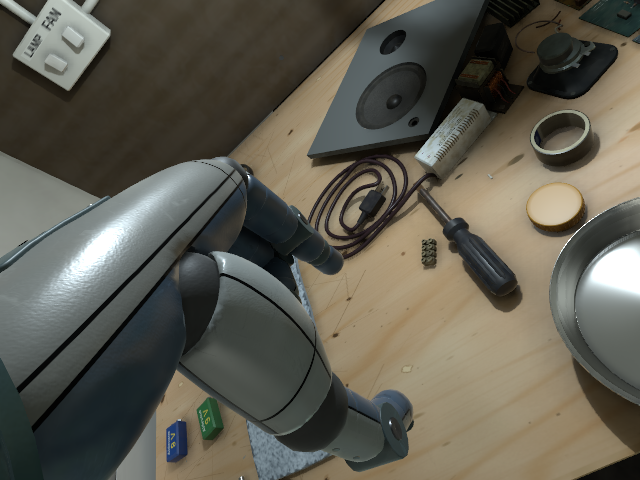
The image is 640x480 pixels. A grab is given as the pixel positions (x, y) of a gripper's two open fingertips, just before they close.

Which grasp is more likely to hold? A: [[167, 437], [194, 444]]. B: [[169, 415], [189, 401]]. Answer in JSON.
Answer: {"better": "A", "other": "misses"}

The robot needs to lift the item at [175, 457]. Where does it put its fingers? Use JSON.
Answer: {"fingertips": [[178, 468], [180, 414]]}

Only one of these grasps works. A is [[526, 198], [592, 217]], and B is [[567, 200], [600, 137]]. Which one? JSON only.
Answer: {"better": "A", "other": "finger_hits_object"}

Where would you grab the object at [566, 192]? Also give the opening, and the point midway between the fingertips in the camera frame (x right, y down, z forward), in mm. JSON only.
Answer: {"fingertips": [[518, 223], [597, 193]], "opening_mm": 65, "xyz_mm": [212, -28, 351]}

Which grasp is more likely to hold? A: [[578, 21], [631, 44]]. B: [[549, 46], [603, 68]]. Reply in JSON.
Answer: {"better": "B", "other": "misses"}

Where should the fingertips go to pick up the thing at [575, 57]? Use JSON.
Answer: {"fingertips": [[538, 99], [595, 30]]}

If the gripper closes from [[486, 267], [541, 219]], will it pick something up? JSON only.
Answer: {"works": false, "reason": "finger_hits_object"}

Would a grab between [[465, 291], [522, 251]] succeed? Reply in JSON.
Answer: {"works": true}

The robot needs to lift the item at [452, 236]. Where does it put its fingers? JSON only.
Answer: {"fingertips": [[460, 274], [503, 242]]}

